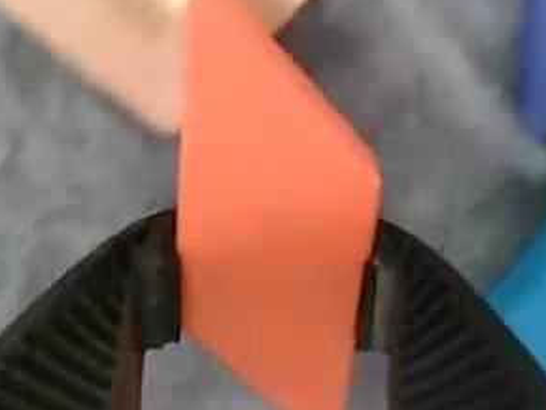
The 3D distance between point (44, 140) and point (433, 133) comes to 0.056 m.
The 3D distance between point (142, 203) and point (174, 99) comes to 0.022 m.
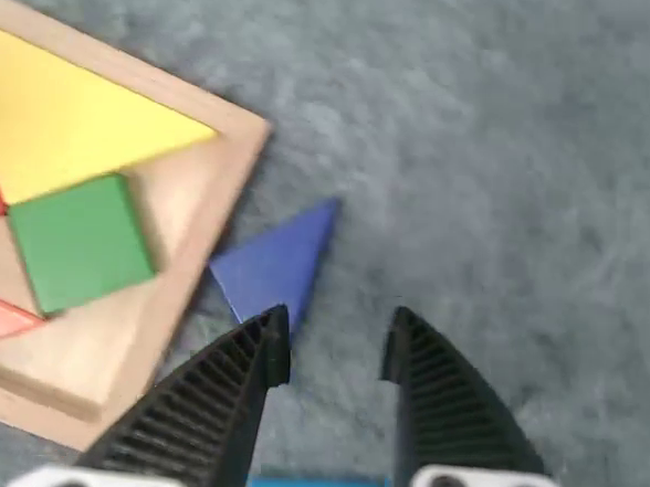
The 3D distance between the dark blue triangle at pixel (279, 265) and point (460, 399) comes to 0.087 m.
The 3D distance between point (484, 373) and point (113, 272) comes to 0.133 m.
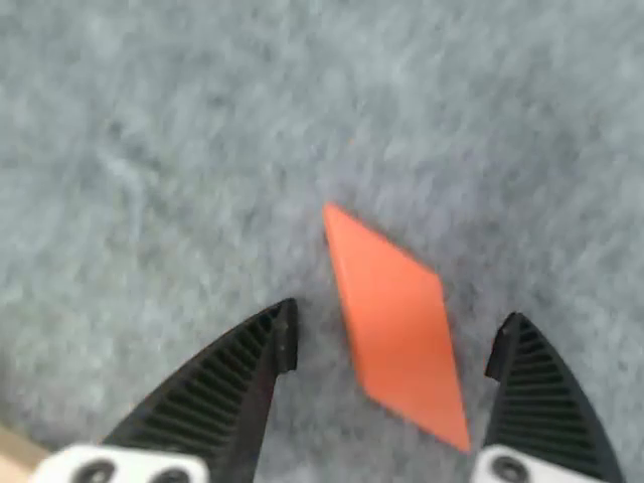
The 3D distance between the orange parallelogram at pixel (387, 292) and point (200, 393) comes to 0.051 m.
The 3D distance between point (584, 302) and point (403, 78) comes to 0.085 m.
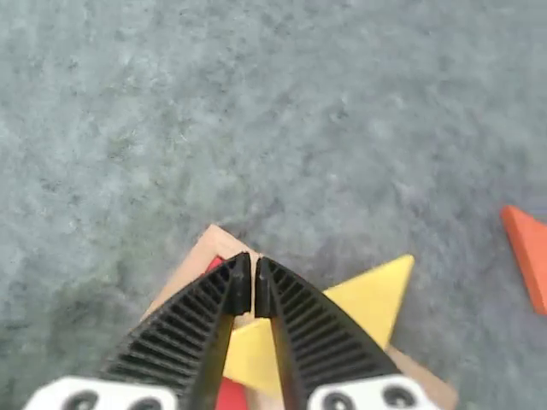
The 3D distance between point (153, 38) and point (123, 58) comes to 0.018 m.
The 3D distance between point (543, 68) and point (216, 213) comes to 0.186 m.
